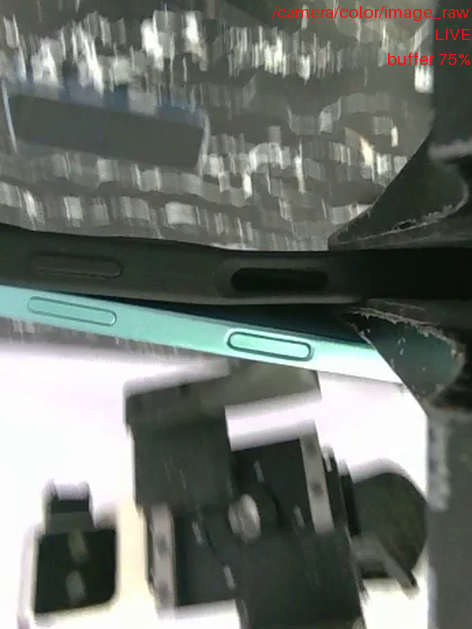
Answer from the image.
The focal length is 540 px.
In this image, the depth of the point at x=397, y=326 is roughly 93 mm.
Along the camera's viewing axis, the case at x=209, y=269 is 106 mm out.
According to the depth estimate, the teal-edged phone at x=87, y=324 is 116 mm from the camera.
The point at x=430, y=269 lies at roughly 108 mm from the camera.
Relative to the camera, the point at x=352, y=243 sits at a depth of 118 mm.
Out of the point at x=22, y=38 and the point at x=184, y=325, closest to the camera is the point at x=184, y=325.
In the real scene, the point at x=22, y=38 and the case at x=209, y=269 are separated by 339 mm, point to point.
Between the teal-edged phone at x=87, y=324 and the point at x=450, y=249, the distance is 78 mm.
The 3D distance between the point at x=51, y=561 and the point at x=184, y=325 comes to 210 mm.
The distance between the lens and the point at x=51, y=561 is 272 mm.
